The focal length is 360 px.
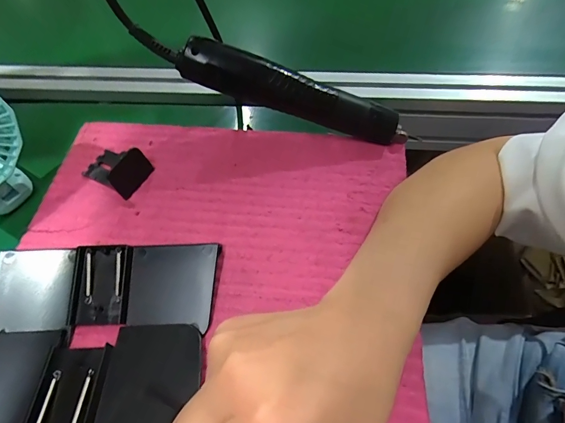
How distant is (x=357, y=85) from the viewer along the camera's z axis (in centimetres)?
38.9

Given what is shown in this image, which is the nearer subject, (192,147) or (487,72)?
(192,147)

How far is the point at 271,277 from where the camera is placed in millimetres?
276

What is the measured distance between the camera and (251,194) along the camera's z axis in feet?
1.03

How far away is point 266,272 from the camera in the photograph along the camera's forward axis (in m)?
0.28

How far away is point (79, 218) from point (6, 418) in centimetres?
14.9

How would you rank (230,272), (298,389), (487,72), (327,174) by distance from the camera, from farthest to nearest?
(487,72) → (327,174) → (230,272) → (298,389)

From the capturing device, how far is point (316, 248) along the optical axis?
0.29m

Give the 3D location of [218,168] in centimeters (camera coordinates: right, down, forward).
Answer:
(-5.8, -3.9, 32.9)

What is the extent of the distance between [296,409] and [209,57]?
0.873 ft

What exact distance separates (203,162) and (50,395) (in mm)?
207

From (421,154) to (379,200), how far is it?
171mm

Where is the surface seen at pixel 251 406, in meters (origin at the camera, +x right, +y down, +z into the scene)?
(-0.011, 0.071, 0.130)

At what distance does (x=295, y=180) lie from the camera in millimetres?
320

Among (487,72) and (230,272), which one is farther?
(487,72)

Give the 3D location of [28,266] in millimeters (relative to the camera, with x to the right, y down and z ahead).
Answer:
(-196, 42, 278)

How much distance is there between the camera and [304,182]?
1.041ft

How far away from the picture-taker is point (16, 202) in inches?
12.50

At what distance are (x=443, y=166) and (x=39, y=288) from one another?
0.34 m

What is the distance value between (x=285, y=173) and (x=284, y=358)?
0.661 feet

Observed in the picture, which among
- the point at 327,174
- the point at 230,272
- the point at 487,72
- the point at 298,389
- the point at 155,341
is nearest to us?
the point at 298,389

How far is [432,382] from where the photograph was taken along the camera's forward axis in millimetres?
430

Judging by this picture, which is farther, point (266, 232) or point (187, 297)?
point (266, 232)
